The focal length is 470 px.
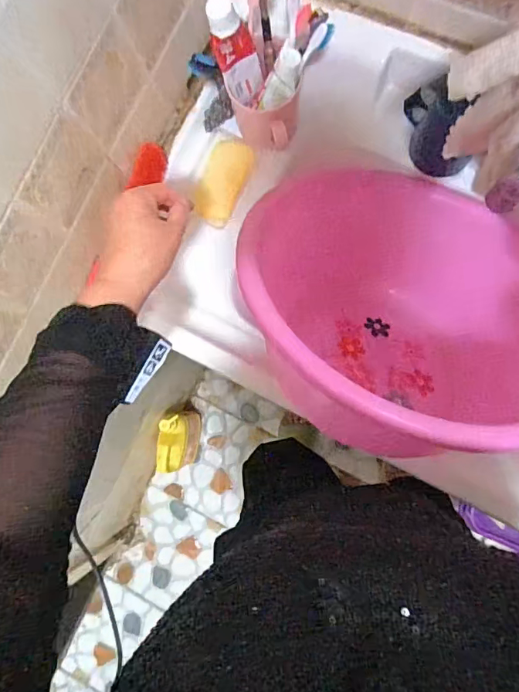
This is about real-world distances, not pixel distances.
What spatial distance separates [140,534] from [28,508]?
117.1 centimetres

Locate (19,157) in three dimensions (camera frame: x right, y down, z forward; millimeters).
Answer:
(-215, -170, 420)

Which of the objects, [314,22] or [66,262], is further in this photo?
[66,262]

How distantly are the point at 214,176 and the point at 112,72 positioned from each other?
0.179 meters

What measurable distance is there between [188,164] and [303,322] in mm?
259

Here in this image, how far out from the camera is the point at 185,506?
136.0cm

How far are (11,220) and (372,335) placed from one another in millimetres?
444

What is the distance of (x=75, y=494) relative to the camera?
1.094ft

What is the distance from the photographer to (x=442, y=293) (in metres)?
0.629

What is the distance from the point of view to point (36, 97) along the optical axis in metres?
0.406

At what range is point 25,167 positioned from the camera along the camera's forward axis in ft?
1.412

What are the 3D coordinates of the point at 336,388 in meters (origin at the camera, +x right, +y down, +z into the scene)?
(0.062, 0.034, 0.374)

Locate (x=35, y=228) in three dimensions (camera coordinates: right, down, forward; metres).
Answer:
(-0.230, -0.120, 0.478)

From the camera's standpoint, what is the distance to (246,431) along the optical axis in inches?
52.86

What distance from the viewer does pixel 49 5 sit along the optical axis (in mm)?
377

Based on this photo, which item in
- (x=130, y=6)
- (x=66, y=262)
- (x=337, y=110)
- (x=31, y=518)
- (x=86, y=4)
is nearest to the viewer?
(x=31, y=518)

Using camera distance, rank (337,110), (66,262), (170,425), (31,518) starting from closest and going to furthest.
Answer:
(31,518)
(66,262)
(337,110)
(170,425)

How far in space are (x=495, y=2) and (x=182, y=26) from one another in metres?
0.338

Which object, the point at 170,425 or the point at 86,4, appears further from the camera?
the point at 170,425

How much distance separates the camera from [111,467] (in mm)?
1080

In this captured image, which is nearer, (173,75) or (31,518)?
(31,518)

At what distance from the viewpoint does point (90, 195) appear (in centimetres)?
53.7

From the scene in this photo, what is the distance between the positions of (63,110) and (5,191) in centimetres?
9.8
